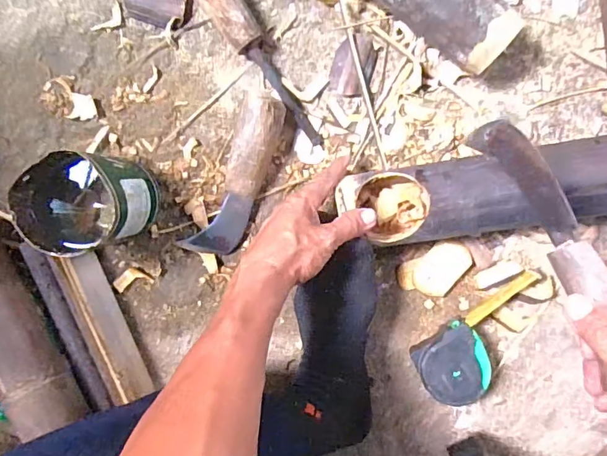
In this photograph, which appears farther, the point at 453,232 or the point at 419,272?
the point at 419,272

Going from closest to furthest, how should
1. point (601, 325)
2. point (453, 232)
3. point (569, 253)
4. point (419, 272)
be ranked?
point (601, 325) < point (569, 253) < point (453, 232) < point (419, 272)

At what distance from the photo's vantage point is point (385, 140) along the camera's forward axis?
20.93 inches

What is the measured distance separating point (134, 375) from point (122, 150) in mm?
259

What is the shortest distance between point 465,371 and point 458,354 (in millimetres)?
20

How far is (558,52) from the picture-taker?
0.515 metres

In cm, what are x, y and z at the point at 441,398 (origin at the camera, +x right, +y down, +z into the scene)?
(15.1, 18.7, 51.6)

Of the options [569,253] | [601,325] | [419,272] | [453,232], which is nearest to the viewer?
[601,325]

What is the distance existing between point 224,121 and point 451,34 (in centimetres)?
25.6

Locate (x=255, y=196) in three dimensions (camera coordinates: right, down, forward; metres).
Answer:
(-0.055, -0.036, 0.535)

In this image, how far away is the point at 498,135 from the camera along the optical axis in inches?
14.20

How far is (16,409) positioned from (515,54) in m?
0.664

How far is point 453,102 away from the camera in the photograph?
0.524m

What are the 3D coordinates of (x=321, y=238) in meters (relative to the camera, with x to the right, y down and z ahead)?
(0.016, 0.009, 0.425)

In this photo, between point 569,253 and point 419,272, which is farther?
point 419,272

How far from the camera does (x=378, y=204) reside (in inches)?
20.21

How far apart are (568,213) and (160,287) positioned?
1.415 ft

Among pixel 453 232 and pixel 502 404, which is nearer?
pixel 453 232

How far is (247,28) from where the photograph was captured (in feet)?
1.618

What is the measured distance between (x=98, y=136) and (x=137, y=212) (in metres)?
0.123

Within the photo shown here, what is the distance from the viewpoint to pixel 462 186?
0.460 m

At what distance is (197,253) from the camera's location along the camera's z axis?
556 mm

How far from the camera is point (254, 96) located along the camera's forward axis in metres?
0.494
